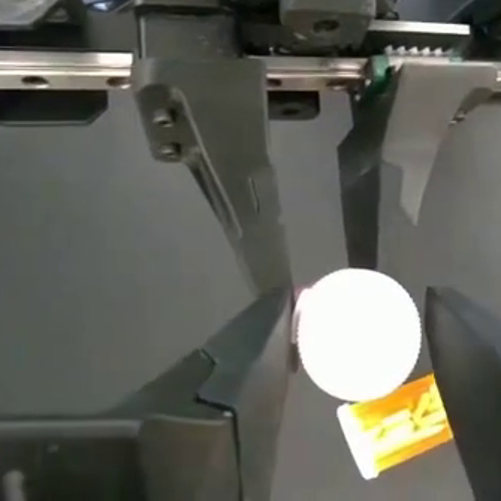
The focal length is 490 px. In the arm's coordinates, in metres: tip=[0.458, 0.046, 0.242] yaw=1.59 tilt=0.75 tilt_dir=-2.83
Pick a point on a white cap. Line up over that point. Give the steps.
White cap: at (358, 313)
Where the gripper would land: (371, 314)
Gap right in the picture ≈ 0.001 m
Gap up in the picture ≈ -0.003 m
Picture right, in the arm's axes = (cos(yaw), sin(yaw)) = (cos(1.59), sin(1.59)) = (-0.019, 1.000)
Picture up, in the arm's axes = (-sin(yaw), cos(yaw)) = (-1.000, -0.019)
Move = gap right × picture right + gap up × picture up = 0.001 × (-0.019, 1.000) + (-0.003) × (-1.000, -0.019) = (0.003, 0.001) m
New position = tip + move = (0.458, 0.046) + (0.003, 0.001) = (0.461, 0.047) m
Distance to move = √(0.003² + 0.001²) = 0.003 m
Already lined up (within 0.02 m)? 0.003 < 0.02, so yes
